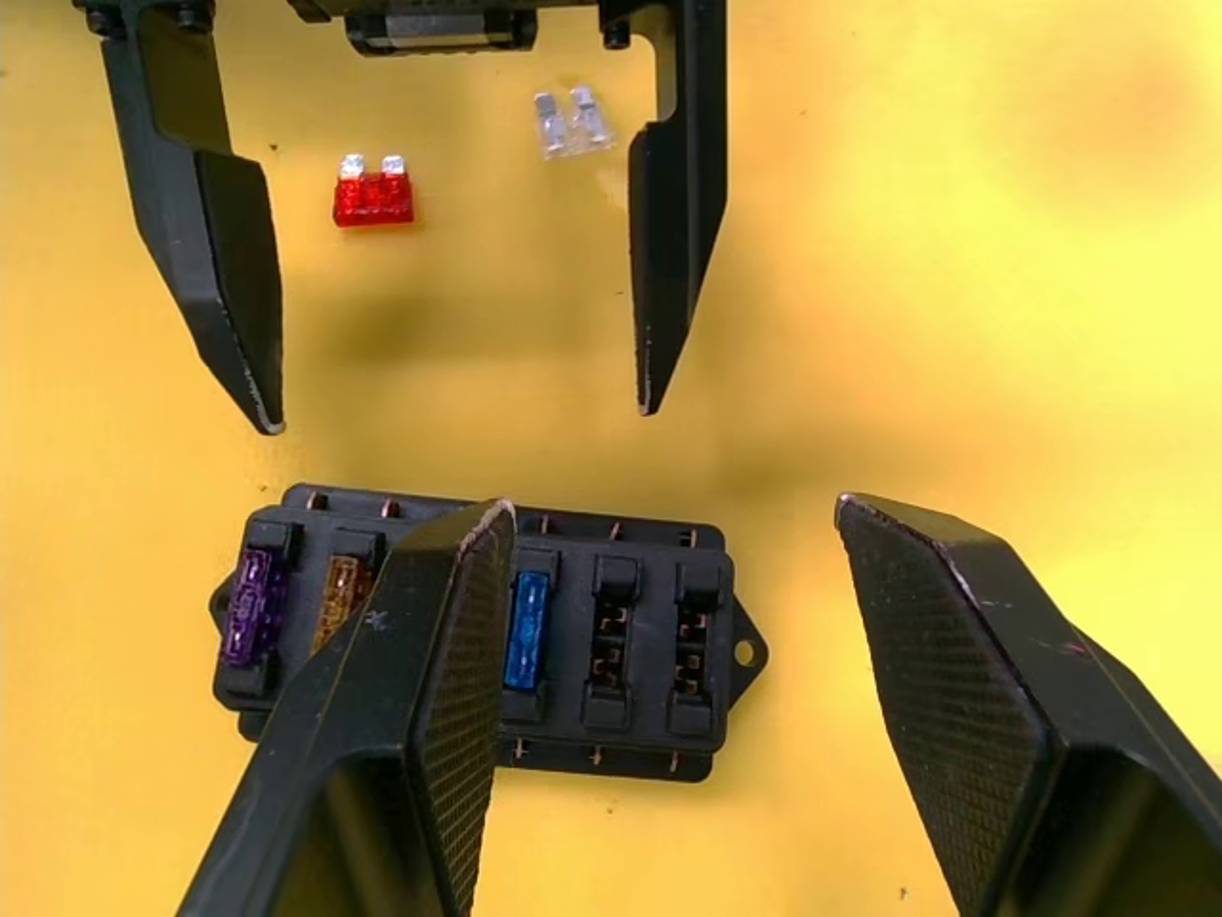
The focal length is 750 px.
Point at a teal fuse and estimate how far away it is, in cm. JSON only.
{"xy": [531, 591], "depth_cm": 13.8}
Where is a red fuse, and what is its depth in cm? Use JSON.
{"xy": [371, 199], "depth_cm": 17.6}
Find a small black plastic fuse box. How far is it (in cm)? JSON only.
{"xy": [625, 679], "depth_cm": 14.0}
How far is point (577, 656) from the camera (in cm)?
14.0
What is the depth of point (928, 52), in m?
0.21
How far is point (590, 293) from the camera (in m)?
0.18
